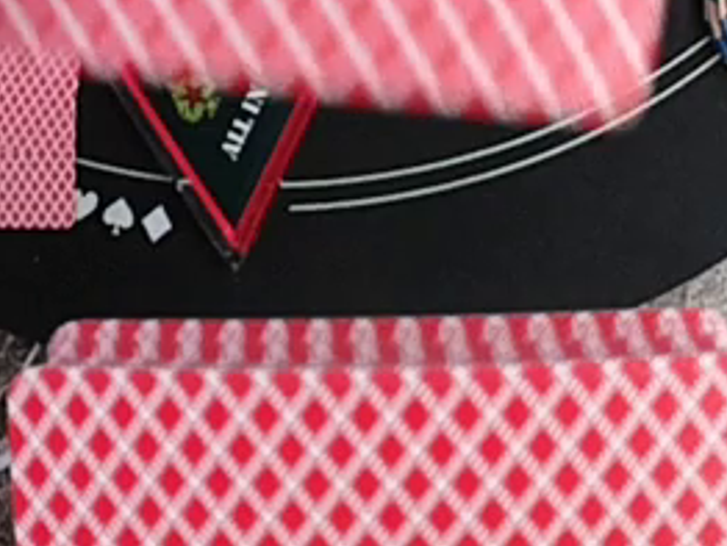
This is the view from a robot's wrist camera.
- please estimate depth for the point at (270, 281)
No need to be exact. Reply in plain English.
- About 24 centimetres.
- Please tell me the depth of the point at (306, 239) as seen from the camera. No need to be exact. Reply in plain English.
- Close to 24 centimetres.
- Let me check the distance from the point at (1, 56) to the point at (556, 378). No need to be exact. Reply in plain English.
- About 21 centimetres.
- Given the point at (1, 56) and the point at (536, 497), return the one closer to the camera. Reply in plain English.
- Should be the point at (536, 497).
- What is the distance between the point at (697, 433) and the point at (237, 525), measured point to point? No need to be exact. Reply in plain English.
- I'd say 4 centimetres.
